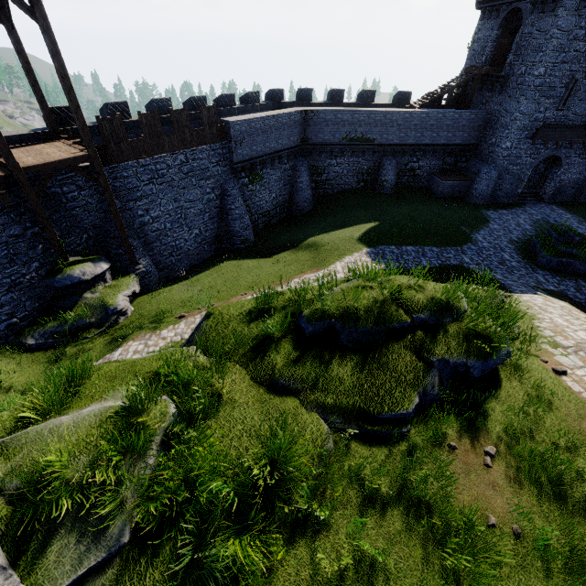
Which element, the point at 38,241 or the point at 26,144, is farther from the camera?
the point at 26,144

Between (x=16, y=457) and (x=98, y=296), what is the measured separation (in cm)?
1244

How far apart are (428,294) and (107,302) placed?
14.8m

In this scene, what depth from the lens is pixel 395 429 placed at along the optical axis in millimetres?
5871

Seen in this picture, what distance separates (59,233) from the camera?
558 inches

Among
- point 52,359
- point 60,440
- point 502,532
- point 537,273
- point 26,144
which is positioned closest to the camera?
point 60,440

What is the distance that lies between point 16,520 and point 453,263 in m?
20.6

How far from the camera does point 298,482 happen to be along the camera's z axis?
17.0ft

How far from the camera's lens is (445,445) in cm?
590

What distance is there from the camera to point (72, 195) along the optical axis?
1446 centimetres

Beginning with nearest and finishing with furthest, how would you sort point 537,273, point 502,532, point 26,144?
point 502,532, point 26,144, point 537,273

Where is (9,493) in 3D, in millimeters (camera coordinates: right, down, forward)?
(-3782, 2682, 3910)

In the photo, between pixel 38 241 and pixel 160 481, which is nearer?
pixel 160 481

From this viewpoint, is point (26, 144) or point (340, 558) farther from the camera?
point (26, 144)

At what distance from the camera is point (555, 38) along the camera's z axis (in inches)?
802

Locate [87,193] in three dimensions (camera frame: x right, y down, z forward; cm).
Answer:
(-1046, -505, 1491)

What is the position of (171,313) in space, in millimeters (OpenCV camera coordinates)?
(-6204, 1054, 14984)

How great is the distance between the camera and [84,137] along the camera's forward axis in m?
12.9

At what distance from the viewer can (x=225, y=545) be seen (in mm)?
4285

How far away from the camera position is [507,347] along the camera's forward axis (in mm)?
6969

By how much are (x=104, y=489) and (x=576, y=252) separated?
24969 millimetres

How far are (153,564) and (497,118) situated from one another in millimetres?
34329

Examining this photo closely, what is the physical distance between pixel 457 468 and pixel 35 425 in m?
7.43
